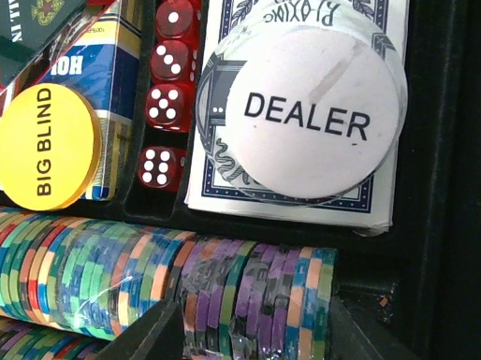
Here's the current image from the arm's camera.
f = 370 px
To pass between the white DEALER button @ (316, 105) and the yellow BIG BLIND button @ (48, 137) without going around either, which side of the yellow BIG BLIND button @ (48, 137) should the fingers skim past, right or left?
right
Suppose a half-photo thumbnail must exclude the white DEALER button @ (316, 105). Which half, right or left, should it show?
left
